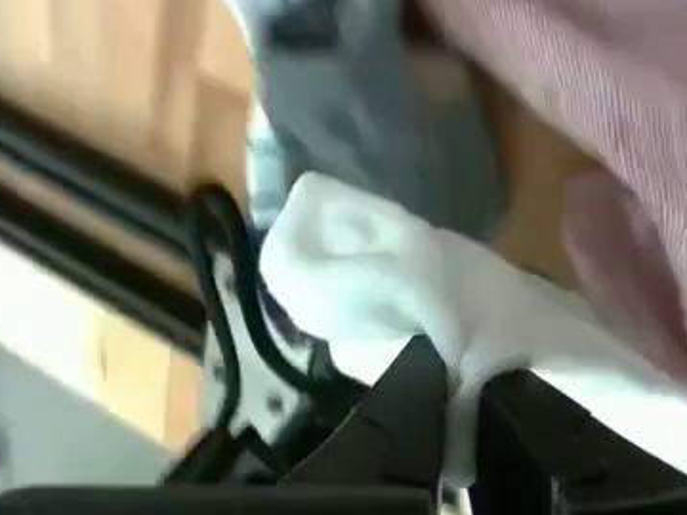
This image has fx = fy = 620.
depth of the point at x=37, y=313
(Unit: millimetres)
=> 385 millimetres
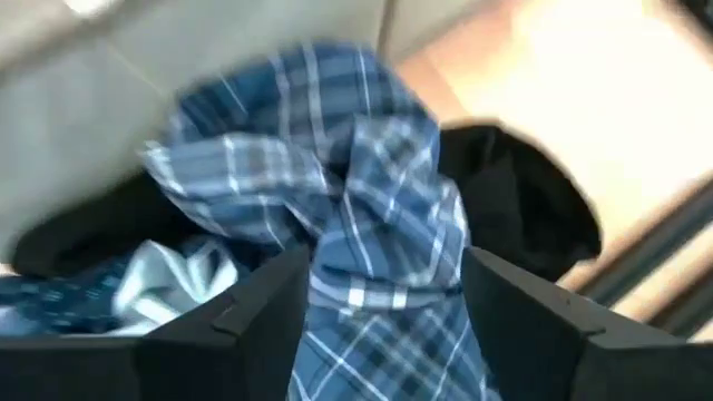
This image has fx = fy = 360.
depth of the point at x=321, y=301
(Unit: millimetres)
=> 158 millimetres
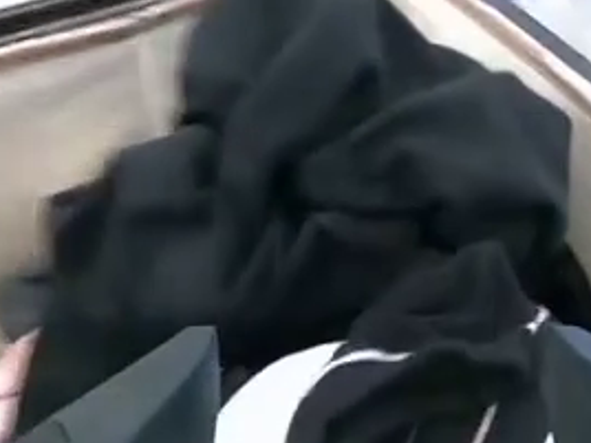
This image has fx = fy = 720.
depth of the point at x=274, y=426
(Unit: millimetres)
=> 215 millimetres
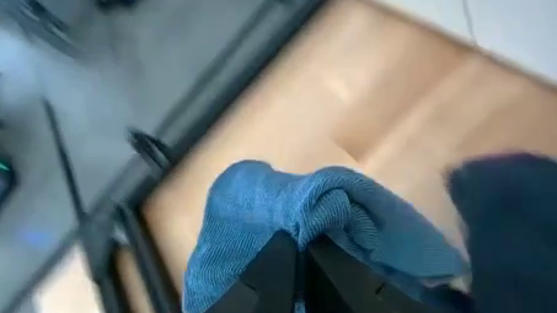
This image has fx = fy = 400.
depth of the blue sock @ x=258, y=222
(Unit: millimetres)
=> 113 millimetres
